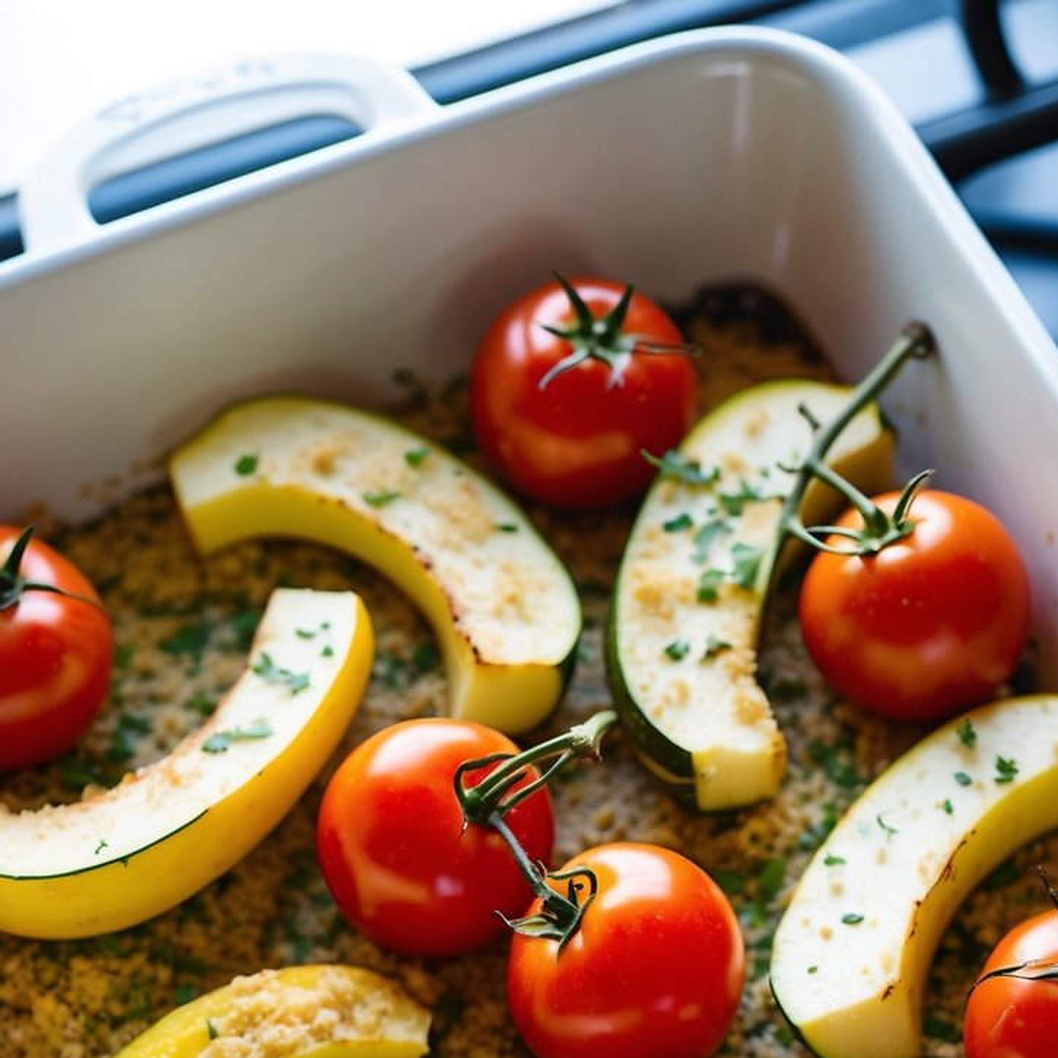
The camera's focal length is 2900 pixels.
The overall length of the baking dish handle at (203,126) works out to 8.7 centimeters.
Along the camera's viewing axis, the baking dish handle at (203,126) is 62.9 centimeters out.
